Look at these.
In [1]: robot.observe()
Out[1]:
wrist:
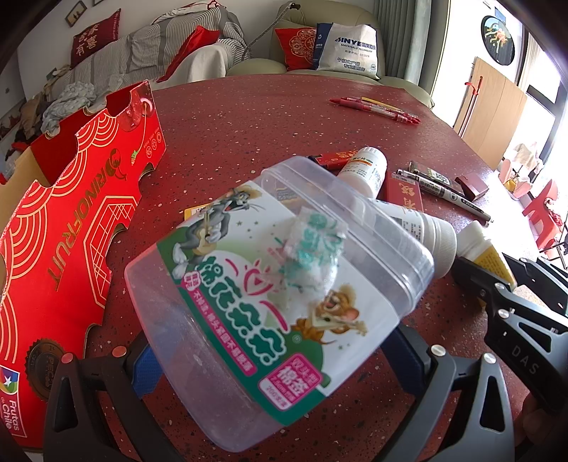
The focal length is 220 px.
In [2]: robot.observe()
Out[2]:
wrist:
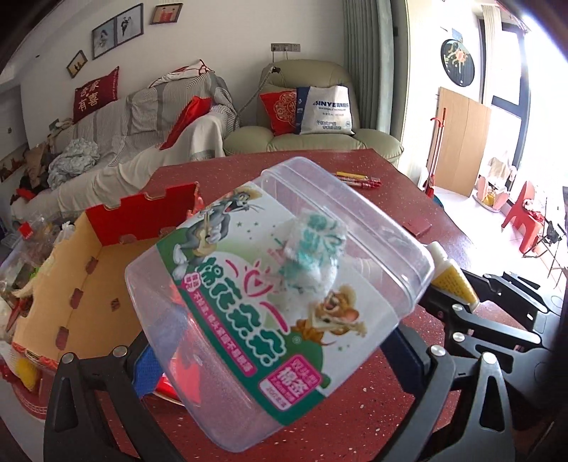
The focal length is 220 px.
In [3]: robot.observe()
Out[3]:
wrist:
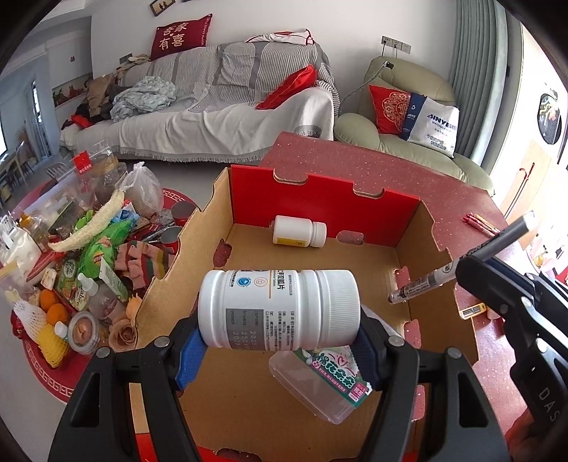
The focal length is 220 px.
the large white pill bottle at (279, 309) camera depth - 0.084 metres.
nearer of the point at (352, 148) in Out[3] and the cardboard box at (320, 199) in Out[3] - The cardboard box at (320, 199) in Out[3].
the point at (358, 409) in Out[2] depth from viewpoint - 0.150 metres.
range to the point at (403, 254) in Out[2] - 0.065 metres.
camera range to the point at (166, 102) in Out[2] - 1.312 metres.
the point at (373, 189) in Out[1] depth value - 0.133 metres.
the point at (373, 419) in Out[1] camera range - 0.077 metres.
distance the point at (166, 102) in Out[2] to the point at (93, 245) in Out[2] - 1.601 metres.
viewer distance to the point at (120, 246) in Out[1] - 0.137 metres.
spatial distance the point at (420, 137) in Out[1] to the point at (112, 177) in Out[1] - 0.374 metres.
